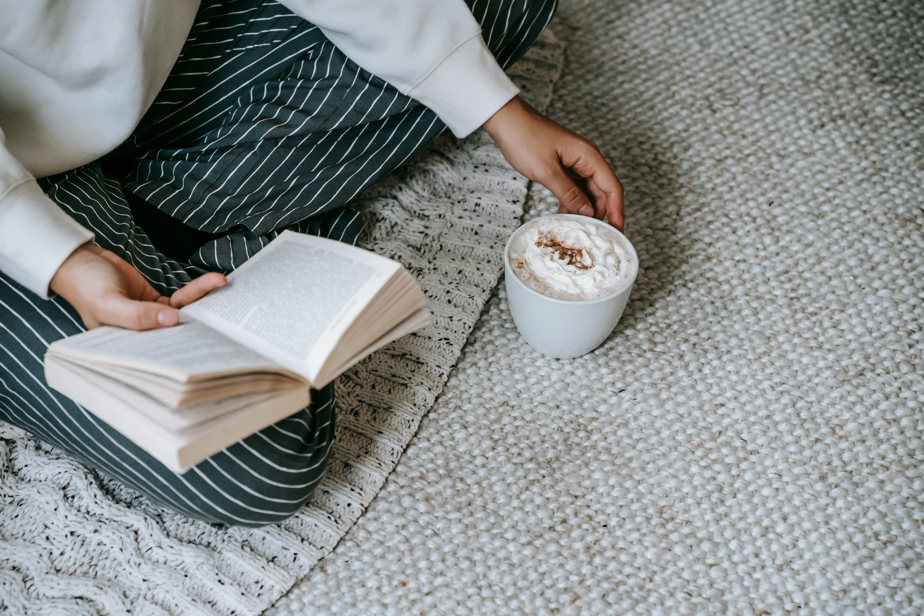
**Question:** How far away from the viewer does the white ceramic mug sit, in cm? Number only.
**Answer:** 67.7

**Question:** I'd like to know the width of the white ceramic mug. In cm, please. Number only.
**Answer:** 8.8

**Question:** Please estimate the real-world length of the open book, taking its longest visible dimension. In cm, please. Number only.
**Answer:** 22.2

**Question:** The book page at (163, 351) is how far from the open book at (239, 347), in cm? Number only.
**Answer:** 4.7

